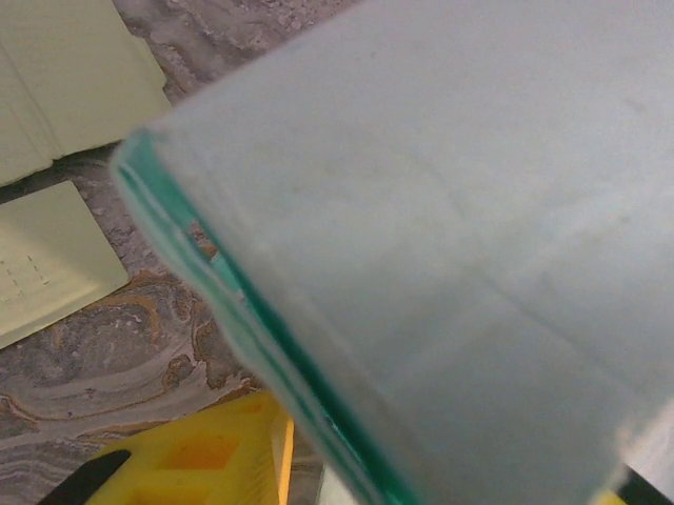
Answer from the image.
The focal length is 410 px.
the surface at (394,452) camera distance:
7.0 cm
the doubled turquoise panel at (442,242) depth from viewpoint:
10.0 cm
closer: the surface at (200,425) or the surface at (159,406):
the surface at (200,425)
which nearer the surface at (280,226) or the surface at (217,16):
the surface at (280,226)
